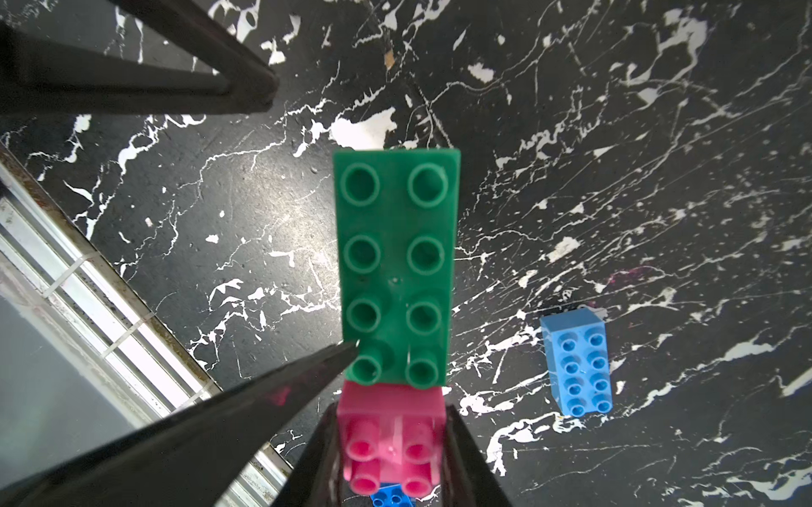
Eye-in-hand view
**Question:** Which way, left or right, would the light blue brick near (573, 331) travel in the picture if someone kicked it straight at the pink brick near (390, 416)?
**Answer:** Left.

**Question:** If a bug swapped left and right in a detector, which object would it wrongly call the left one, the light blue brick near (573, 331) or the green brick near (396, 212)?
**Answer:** The light blue brick.

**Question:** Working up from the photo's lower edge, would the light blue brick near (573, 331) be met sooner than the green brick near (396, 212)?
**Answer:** Yes.

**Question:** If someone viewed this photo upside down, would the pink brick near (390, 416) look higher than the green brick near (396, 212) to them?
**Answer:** Yes.

